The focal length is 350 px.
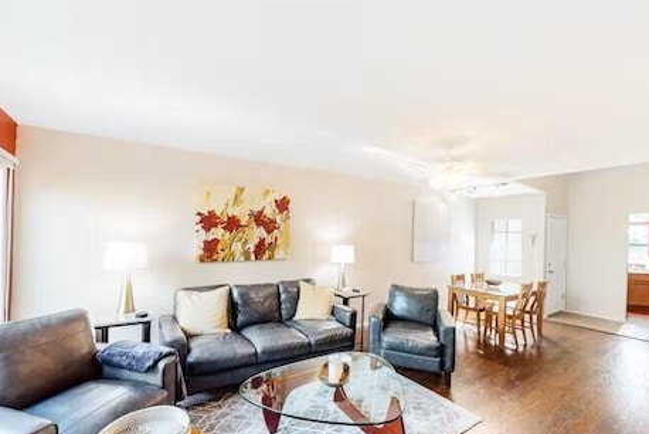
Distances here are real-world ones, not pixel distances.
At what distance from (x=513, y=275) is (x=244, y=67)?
20.8 ft

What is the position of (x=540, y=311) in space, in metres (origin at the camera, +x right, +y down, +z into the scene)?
(3.19, 1.39, 4.76)

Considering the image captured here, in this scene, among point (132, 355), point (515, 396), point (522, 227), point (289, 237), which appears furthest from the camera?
point (522, 227)

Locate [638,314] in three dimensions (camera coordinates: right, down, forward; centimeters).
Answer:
(623, 192, 619)

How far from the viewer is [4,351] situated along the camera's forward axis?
212 centimetres

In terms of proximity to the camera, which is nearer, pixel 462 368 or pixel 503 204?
pixel 462 368

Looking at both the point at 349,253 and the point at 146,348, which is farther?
the point at 349,253

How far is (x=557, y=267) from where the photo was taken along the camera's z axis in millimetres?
6172

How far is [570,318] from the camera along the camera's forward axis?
18.8ft

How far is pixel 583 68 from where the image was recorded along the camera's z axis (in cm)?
175

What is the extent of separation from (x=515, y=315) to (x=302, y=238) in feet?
10.2

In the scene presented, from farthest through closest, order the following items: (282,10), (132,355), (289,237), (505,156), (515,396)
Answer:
(289,237)
(505,156)
(515,396)
(132,355)
(282,10)

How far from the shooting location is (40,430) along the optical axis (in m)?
1.69

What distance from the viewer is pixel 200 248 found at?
4.05 meters

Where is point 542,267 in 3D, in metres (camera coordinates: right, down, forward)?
(3.92, 0.91, 5.85)

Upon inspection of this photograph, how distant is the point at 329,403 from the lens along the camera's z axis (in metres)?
2.34

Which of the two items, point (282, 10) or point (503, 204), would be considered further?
point (503, 204)

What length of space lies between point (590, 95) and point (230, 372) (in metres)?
3.36

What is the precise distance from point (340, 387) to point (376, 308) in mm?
1502

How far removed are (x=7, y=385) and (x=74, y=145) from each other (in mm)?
2215

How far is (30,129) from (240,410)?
2995 millimetres

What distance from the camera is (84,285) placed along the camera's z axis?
3535mm

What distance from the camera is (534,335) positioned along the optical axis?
475 centimetres
